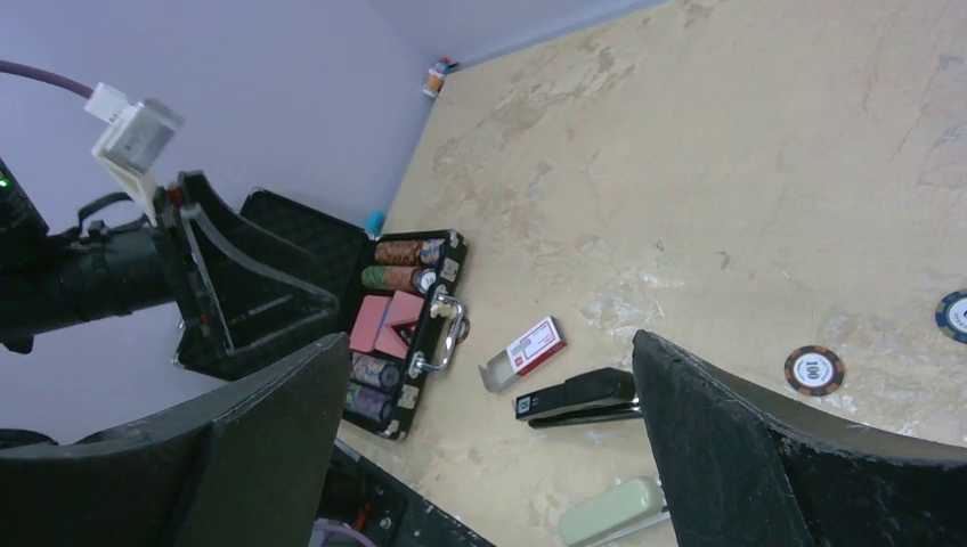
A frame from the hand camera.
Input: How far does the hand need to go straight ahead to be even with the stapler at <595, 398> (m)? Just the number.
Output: 0.138
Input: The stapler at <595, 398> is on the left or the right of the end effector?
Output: right
